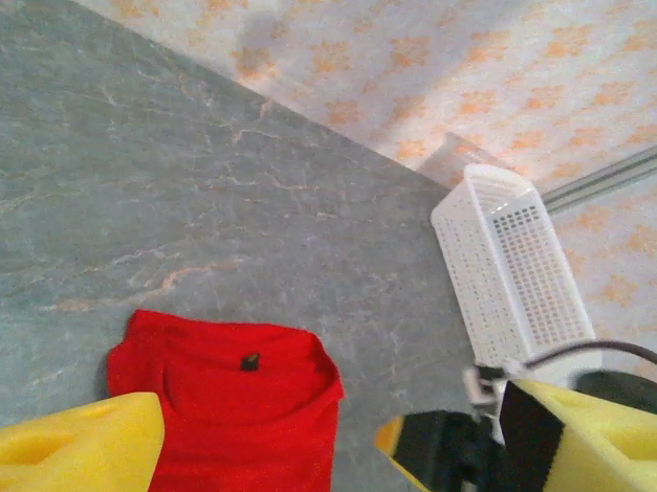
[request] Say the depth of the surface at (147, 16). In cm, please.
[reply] 43.2 cm.
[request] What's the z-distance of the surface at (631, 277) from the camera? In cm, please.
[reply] 70.1 cm.
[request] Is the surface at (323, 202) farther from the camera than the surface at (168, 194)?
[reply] Yes.
